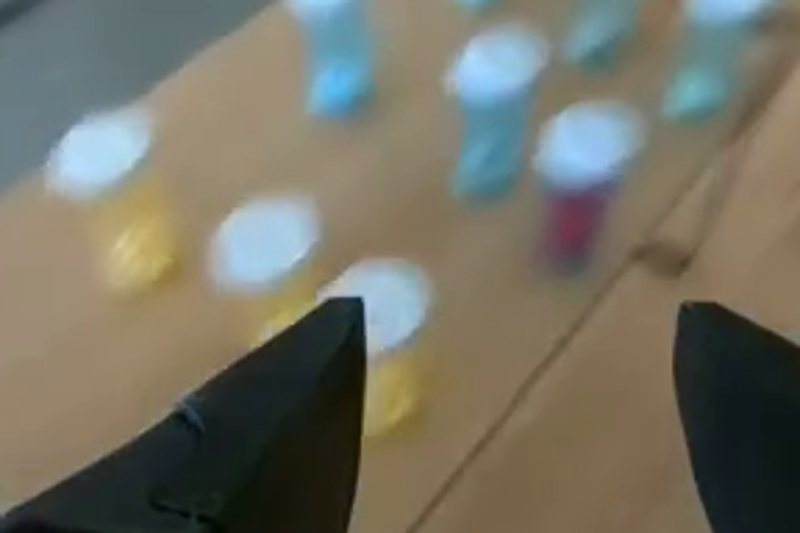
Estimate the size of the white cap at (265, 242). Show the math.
Real size ≈ 3.0 cm
Edges: (210, 252), (317, 234)
Apparent size = √((317 − 210)² + (252 − 234)²) = 109 px
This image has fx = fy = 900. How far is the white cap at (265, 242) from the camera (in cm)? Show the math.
Distance from the camera = focal length × real size / apparent size = 900 × 3.0 / 109 = 24.8 cm
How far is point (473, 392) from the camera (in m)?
0.291
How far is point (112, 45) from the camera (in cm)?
179.5
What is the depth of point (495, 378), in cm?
29.4
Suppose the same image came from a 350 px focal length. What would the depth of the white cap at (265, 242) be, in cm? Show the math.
Distance from the camera = focal length × real size / apparent size = 350 × 3.0 / 109 = 9.6 cm
